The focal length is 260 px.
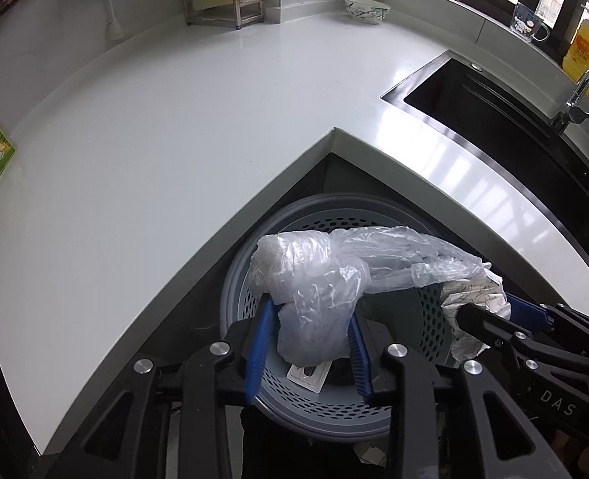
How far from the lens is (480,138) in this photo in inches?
19.79

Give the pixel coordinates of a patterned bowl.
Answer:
(367, 9)

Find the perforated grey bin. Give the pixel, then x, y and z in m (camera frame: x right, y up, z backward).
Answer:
[434,316], at (0.175, -0.097, -0.278)

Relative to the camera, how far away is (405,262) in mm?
132

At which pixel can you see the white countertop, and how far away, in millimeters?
(183, 123), 253 millimeters

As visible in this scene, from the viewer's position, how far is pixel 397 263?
0.132 meters

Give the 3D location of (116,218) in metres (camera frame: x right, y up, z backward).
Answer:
(-0.166, 0.018, -0.197)

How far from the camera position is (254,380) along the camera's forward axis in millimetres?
73

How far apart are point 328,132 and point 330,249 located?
0.537ft

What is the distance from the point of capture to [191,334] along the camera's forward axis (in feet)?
0.901

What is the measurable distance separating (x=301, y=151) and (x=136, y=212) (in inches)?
6.38

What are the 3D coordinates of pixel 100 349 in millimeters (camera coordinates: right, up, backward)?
(-153, -86, -145)

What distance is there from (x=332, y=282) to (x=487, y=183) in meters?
0.238

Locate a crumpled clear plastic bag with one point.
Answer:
(317,286)

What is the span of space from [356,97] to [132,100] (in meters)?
0.323

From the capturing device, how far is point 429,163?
23.0 centimetres

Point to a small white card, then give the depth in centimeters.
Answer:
(308,377), 33.6 centimeters

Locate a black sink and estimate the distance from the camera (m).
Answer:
(497,114), 0.425 m

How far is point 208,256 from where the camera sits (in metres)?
0.203

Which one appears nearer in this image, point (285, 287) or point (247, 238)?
point (285, 287)

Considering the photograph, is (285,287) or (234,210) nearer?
(285,287)

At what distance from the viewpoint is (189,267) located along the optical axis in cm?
18.8

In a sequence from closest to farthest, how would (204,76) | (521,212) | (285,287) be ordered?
1. (285,287)
2. (521,212)
3. (204,76)
